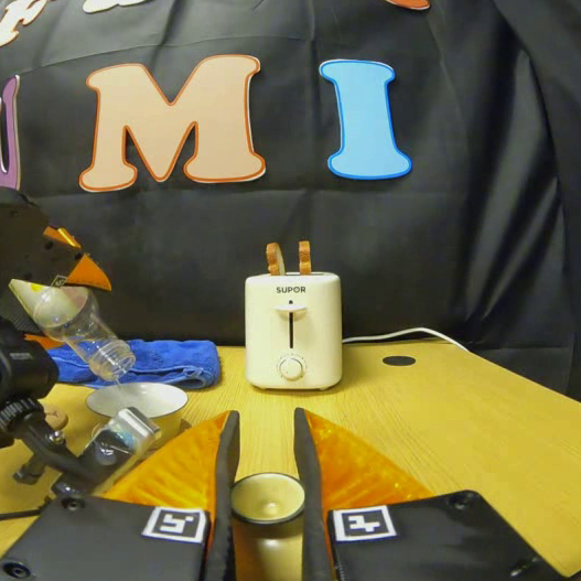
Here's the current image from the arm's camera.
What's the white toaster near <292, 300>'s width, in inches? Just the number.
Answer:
5.0
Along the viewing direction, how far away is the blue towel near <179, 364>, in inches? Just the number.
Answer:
18.5
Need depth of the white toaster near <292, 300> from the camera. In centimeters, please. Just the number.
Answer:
43.6
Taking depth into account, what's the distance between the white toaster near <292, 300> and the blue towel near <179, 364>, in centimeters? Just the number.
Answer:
19.7
